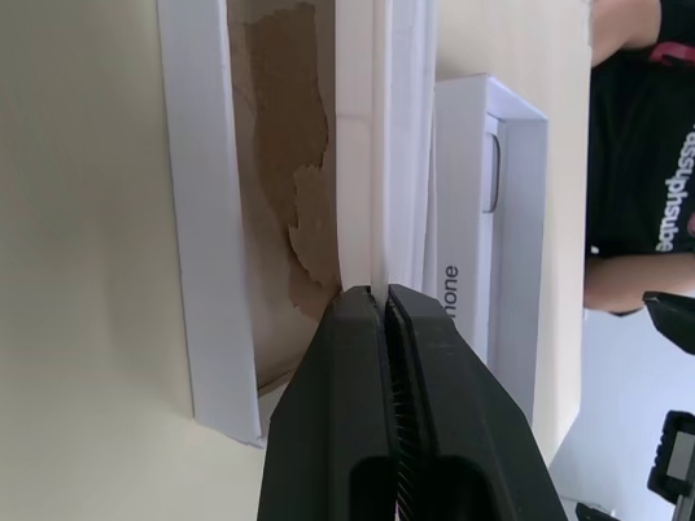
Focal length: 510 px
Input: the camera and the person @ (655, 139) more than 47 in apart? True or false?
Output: False.
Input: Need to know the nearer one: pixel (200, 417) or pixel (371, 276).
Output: Pixel (371, 276).
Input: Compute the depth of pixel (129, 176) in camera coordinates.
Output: 4.0 in.
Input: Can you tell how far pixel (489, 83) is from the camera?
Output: 7.8 in.
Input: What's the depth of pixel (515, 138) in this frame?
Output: 10.4 in.
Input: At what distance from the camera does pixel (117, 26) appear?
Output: 3.8 in.
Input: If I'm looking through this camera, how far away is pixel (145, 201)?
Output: 4.1 in.
